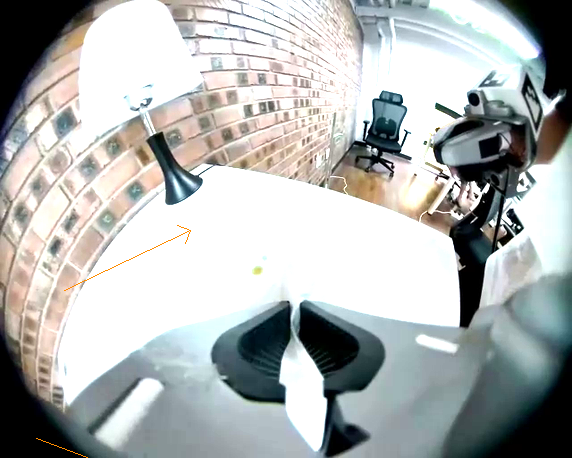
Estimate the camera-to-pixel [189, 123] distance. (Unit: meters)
Close to 0.255 meters.
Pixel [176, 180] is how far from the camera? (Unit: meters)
Maybe 0.214 meters.
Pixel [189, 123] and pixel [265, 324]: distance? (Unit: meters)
I'd say 0.477 meters.
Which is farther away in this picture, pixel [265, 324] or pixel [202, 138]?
Pixel [202, 138] sits farther back.
